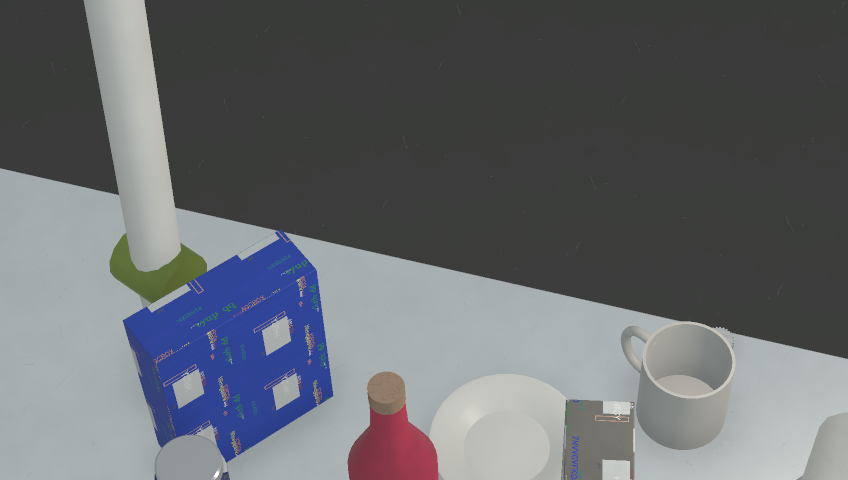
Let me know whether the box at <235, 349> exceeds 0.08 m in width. Yes
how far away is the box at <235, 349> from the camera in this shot Approximately 1.58 m
